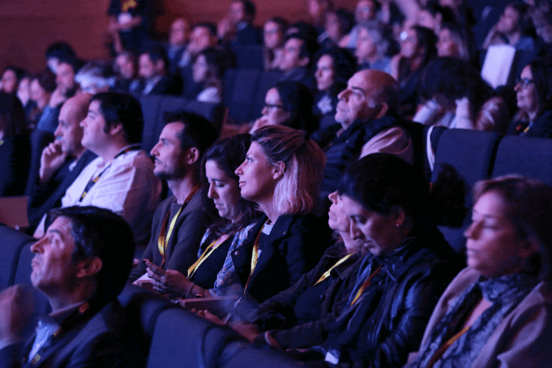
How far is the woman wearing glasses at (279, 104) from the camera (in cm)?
577.7
